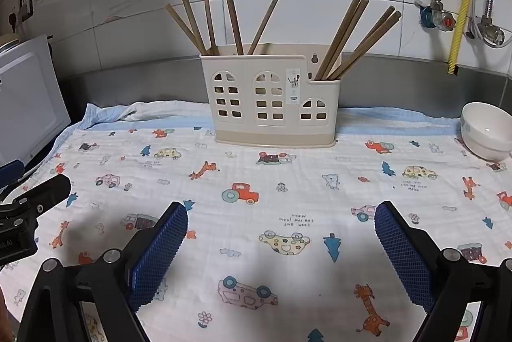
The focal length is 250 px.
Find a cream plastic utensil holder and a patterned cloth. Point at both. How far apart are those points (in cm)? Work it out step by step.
Cream plastic utensil holder: pixel (265, 99), depth ≈ 33.9 cm
Patterned cloth: pixel (280, 282), depth ≈ 19.8 cm
Difference across the image ≈ 18.3 cm
Depth difference = 33.9 − 19.8 = 14.1 cm
Distance = √(difference across the image² + depth difference²) = √(18.3² + 14.1²) = 23.1 cm
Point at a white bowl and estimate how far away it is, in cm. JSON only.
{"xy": [492, 141], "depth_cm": 28.5}
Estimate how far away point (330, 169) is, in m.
0.328
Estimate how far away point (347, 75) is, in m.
0.435
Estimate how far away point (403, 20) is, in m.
0.387
